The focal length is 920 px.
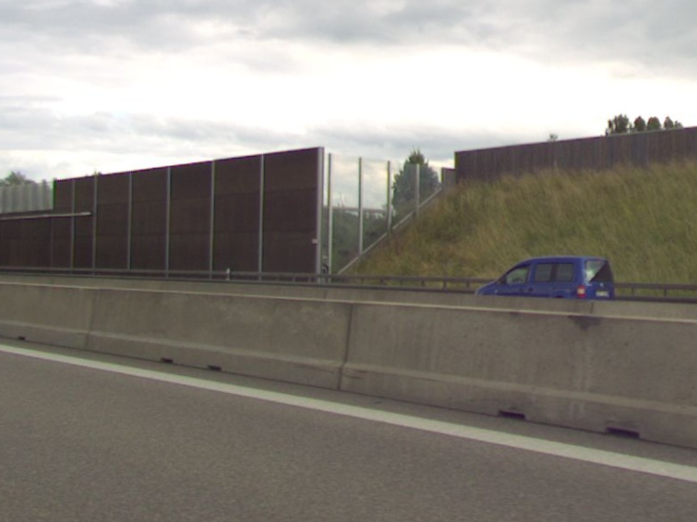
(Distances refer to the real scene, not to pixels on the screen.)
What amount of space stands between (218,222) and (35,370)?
134 feet

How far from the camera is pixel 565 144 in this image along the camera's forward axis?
47350 millimetres

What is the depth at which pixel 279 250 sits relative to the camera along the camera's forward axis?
159ft

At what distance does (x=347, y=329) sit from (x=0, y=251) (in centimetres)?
7387

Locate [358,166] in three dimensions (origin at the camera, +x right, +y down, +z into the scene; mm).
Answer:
(647, -4918, 49969)

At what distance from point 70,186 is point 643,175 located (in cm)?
4207

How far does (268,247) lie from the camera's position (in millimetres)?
49200

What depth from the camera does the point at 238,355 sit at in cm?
1116

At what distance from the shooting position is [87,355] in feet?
46.3

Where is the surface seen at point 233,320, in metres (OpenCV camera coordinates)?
(-1.31, 0.68, 11.38)

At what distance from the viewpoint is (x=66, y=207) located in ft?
228

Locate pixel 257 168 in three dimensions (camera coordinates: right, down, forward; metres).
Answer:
(-4.61, -4.76, 50.16)

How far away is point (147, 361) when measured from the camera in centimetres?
1276

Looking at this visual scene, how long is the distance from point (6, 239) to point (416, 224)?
39.9 meters

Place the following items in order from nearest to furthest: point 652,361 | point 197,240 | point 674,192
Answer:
point 652,361, point 674,192, point 197,240

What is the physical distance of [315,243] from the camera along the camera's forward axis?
1804 inches

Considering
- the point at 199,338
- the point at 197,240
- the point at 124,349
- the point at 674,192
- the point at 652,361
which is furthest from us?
the point at 197,240

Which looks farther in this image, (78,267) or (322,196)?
(78,267)

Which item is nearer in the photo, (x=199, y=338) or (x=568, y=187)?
(x=199, y=338)

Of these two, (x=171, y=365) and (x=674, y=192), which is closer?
(x=171, y=365)

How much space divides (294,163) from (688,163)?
19.4 meters

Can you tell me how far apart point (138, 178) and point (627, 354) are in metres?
56.2

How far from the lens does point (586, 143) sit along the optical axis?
4641 cm
